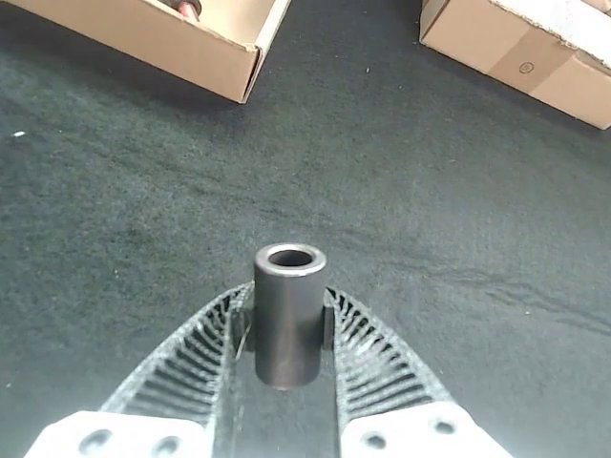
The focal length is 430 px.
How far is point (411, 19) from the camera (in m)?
0.35
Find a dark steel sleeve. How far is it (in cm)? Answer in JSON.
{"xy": [288, 287], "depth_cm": 11.1}
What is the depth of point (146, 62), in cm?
23.8
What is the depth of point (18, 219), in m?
0.18
